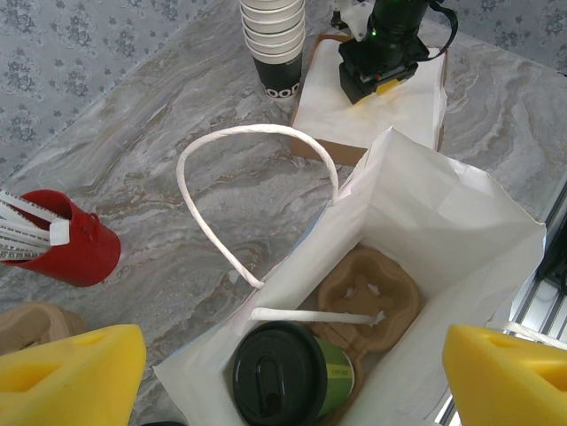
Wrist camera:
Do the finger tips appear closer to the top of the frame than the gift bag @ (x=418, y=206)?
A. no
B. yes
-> A
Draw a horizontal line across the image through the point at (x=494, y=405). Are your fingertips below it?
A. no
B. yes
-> A
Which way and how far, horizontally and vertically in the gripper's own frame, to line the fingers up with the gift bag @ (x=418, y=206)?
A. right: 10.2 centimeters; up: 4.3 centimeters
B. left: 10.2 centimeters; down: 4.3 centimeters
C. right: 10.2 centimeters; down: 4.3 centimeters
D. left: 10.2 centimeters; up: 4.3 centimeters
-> C
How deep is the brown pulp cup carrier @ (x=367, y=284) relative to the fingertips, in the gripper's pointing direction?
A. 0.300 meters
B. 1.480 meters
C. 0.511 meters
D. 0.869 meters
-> A
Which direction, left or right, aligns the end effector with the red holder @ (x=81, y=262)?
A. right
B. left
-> B
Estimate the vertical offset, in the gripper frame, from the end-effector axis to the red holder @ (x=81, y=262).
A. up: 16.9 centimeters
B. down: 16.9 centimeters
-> B
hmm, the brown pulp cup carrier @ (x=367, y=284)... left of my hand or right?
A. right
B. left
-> A
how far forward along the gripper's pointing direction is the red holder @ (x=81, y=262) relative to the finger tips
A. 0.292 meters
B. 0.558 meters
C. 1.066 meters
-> A
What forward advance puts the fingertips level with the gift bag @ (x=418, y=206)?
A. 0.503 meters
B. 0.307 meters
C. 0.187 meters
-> C
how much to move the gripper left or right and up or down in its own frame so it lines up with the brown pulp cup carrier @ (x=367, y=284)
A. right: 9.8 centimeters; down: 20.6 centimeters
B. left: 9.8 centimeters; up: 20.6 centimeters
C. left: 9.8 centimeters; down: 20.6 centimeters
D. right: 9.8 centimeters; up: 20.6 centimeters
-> A
